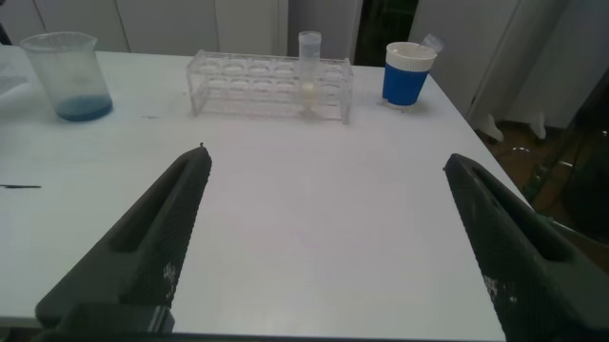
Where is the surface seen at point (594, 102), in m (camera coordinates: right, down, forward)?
(0.805, -0.199, 0.842)

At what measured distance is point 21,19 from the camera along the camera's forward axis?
3.842 ft

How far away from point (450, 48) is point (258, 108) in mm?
1312

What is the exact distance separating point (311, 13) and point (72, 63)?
0.976 metres

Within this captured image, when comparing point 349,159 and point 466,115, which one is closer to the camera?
point 349,159

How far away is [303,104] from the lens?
1.526ft

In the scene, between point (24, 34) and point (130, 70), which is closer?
point (130, 70)

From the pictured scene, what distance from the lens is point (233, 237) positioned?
305 mm

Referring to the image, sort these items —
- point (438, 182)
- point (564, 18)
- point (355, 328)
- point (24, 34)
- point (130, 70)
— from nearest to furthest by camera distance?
point (355, 328), point (438, 182), point (130, 70), point (24, 34), point (564, 18)

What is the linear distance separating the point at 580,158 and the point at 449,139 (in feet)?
4.405

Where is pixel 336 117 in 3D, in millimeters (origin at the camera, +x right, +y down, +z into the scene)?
(53, -89, 481)

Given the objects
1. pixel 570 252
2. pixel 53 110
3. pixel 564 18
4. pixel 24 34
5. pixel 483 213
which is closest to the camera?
pixel 570 252

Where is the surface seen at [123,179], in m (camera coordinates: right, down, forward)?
(-0.208, 0.006, 0.358)

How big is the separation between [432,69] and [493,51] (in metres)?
0.263

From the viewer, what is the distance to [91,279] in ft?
0.224

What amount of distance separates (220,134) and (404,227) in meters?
0.275

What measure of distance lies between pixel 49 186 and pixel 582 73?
7.388ft

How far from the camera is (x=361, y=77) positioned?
61.2 cm

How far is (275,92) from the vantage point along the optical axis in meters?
0.464

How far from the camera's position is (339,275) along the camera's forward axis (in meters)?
0.278

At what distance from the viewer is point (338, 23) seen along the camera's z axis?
1144mm

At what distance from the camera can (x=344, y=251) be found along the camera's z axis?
29.8 centimetres
